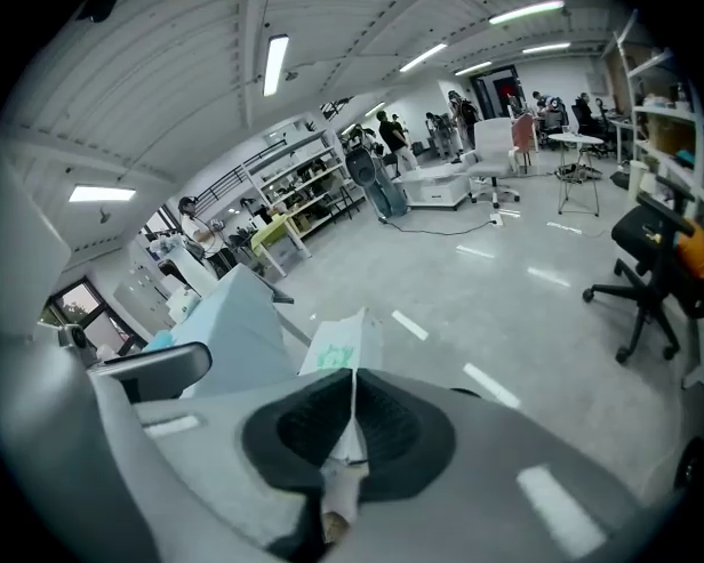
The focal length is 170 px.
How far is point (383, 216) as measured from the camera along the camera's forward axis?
7.853ft

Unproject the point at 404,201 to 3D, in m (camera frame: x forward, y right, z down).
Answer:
(2.218, 0.719, -1.114)

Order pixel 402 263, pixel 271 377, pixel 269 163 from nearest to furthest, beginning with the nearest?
pixel 271 377 < pixel 402 263 < pixel 269 163

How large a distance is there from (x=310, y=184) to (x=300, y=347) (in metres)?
3.571

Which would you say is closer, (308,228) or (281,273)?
(281,273)

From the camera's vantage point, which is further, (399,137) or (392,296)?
(399,137)

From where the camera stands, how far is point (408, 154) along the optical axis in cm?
320.7

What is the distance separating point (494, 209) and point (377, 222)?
5.086 feet

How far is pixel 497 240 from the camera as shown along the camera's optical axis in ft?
3.649

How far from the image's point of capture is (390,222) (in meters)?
2.300

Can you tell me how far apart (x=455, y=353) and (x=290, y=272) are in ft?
8.181

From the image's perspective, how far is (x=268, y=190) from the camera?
316.6 centimetres

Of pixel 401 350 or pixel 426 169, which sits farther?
pixel 426 169

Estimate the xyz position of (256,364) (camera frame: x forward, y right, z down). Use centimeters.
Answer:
(33.4, -21.3, 18.6)

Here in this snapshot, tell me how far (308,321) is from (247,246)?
14.208 feet

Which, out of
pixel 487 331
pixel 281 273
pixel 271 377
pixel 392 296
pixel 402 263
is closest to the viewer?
pixel 271 377

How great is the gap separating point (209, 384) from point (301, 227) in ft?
12.370

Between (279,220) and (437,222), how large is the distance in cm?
208.3

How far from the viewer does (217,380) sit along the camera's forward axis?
0.209m

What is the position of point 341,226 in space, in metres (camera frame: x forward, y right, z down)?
(3.216, -0.209, -1.052)

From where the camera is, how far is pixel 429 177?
1694mm

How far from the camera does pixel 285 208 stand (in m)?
3.531

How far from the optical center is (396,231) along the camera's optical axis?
6.619 ft
